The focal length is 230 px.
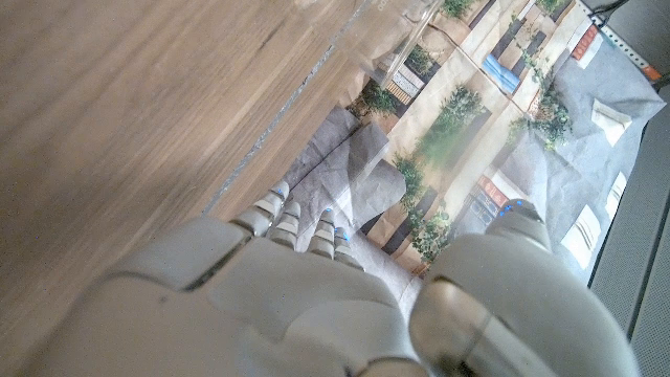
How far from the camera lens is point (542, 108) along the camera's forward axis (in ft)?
2.242

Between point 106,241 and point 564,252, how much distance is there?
0.873 meters

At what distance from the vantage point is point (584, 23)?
0.786 meters

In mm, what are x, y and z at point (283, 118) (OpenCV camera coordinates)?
(-76, -97, 314)

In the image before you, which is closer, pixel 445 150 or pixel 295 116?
pixel 295 116

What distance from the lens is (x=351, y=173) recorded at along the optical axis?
57.4 cm

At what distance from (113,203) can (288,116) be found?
224mm

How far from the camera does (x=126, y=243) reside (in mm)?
174

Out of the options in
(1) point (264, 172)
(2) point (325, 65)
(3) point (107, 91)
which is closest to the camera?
(3) point (107, 91)

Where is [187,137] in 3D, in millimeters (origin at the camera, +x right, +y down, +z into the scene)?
(-108, -39, 165)

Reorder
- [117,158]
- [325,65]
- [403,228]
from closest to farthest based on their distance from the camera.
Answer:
[117,158]
[325,65]
[403,228]

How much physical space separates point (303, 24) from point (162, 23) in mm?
138

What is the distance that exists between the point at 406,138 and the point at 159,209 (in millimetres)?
532

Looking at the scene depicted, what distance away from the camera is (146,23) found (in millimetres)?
98

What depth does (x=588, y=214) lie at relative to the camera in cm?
63.1

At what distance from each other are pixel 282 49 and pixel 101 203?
16.7 cm

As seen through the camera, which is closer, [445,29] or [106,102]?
[106,102]

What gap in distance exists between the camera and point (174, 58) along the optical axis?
0.120m

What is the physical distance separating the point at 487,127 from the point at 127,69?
0.740 metres

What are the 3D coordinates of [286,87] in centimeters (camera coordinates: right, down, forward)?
(-6.0, -11.3, 26.1)

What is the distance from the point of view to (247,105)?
0.691ft

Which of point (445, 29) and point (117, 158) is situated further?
point (445, 29)

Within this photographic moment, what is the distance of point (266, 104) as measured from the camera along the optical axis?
9.54 inches
